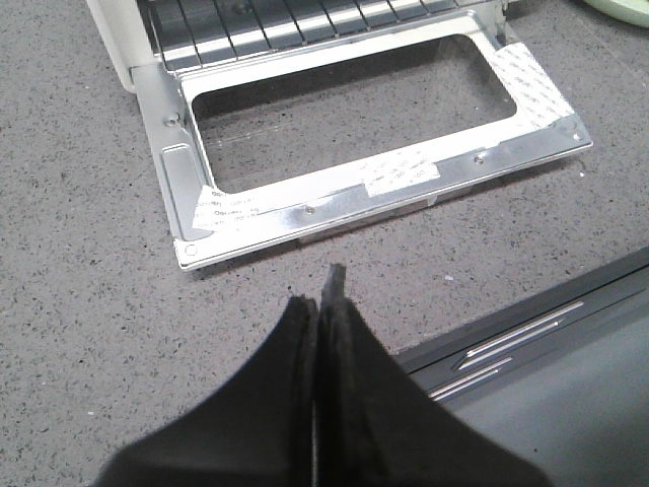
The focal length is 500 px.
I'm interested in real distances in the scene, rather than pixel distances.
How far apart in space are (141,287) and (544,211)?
10.90 inches

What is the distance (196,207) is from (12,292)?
127mm

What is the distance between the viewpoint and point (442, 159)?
12.97 inches

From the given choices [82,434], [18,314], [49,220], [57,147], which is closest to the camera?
[82,434]

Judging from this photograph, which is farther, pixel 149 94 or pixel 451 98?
pixel 451 98

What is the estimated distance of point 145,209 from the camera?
344 mm

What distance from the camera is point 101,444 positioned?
269mm

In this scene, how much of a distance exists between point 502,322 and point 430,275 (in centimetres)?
5.8

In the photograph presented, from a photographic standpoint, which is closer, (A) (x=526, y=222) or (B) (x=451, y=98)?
(A) (x=526, y=222)

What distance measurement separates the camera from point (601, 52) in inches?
17.21

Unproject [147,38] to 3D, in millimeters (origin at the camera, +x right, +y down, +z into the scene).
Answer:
(-119, -123, 336)

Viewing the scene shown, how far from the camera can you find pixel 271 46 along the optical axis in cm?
36.8

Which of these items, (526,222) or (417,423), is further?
(526,222)

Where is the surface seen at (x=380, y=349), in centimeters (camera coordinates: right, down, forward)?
(1.1, 2.5, 9.5)

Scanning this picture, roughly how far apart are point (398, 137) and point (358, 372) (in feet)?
1.036

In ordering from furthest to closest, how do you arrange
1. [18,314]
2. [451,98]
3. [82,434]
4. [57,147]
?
[451,98], [57,147], [18,314], [82,434]

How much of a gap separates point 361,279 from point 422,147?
98mm

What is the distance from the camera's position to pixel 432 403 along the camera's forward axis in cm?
7.6

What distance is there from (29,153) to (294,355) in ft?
1.156

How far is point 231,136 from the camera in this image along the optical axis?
0.378m

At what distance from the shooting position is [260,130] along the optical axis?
0.382 metres

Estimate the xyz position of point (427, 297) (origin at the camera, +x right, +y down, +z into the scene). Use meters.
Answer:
(0.065, 0.049, 0.317)

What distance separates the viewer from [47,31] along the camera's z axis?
0.430 meters
